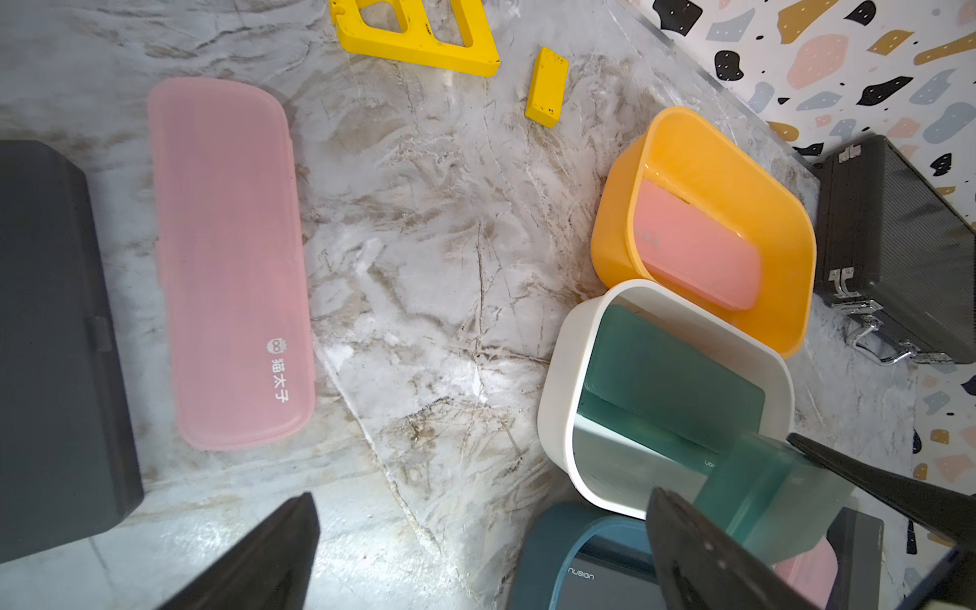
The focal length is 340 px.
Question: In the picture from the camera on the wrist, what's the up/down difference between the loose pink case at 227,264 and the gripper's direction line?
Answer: up: 1.9 cm

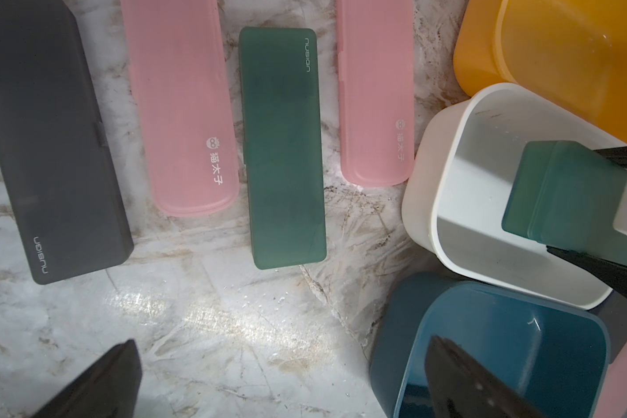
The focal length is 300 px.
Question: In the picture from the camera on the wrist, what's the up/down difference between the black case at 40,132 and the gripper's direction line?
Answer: up: 2.3 cm

